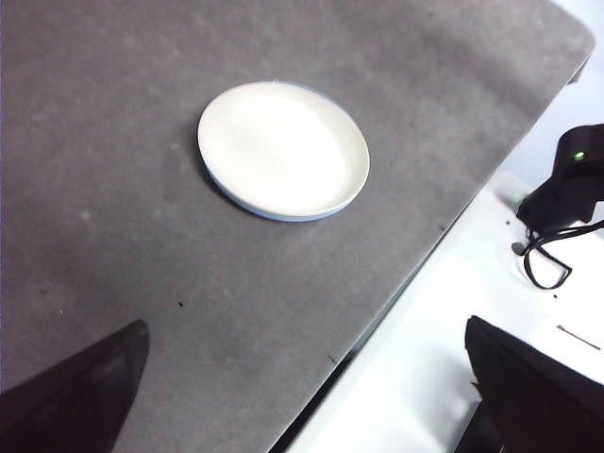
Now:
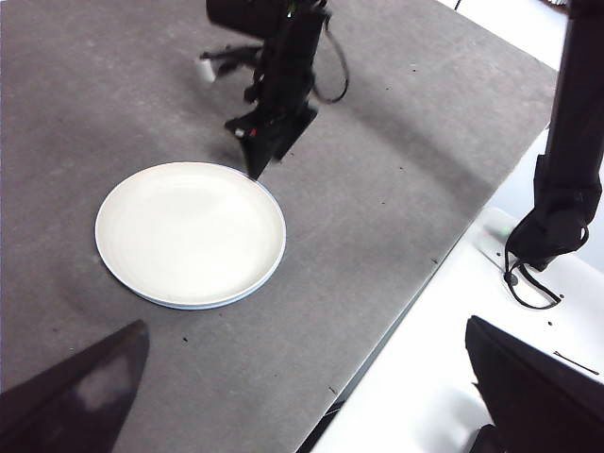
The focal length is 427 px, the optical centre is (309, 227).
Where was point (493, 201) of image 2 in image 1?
[505, 165]
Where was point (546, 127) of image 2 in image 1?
[567, 84]
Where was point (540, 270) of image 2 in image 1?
[550, 240]
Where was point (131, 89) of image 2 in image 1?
[120, 28]
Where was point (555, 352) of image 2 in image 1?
[558, 326]
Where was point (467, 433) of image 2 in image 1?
[466, 404]
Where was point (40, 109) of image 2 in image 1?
[21, 50]
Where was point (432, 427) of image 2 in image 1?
[431, 397]
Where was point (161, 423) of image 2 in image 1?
[157, 390]
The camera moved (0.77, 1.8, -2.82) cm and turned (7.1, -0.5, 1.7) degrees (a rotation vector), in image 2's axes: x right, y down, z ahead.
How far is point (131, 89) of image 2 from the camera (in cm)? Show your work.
In image 1: (120, 28)
Lens distortion: small
With the camera's turn undone = (120, 28) rotated by (-7.1, 0.5, -1.7) degrees = (128, 95)
Shift in y = 95 - 89 = 6 px, too small to triangulate
Estimated depth ~ 63.0 cm
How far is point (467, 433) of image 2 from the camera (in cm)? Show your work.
In image 1: (466, 404)
Lens distortion: small
With the camera's turn undone = (466, 404) rotated by (-7.1, 0.5, -1.7) degrees = (486, 465)
Shift in y = 465 - 433 = 32 px
Pixels from centre = 465 - 227 = 238 px
Depth = (focal length * move down - pixels from centre * move ahead) / shift = (427 * 1.8 - 238 * (-2.82)) / 32 = (768.6 - (-671.16)) / 32 = 1439.76 / 32 = 45.0 cm
